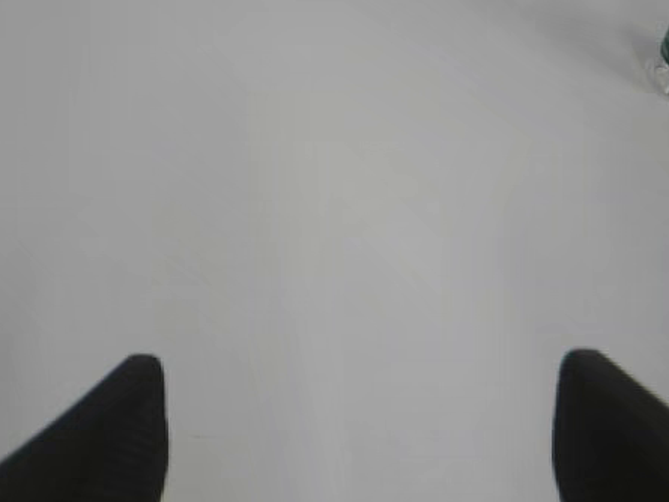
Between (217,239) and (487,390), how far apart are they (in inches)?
6.82

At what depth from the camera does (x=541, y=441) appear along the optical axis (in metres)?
0.352

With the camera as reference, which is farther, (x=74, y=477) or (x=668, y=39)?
(x=668, y=39)

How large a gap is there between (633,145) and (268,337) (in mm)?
264

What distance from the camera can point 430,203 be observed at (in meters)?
0.443

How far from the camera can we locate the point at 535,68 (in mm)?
519

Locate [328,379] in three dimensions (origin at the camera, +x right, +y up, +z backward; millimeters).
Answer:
(-3, -63, -374)

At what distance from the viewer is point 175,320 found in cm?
39.8

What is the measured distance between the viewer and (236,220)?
1.443ft

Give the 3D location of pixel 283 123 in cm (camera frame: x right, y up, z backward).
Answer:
(-3.4, 8.5, -49.1)

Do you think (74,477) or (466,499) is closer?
(74,477)

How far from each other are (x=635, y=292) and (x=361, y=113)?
207 millimetres

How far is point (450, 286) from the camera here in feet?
1.331

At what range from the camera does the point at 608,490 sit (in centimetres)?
10.2

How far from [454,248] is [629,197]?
11.4cm

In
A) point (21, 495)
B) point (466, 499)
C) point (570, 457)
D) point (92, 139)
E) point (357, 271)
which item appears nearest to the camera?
point (21, 495)

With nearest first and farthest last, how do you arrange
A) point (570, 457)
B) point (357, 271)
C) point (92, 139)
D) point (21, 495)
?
point (21, 495) < point (570, 457) < point (357, 271) < point (92, 139)

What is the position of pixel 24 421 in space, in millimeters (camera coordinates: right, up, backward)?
(-148, -81, -366)

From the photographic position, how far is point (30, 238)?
436mm

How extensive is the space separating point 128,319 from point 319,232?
116 millimetres

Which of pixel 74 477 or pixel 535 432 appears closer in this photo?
pixel 74 477

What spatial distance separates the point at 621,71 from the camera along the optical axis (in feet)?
1.687

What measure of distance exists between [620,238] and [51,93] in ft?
1.270
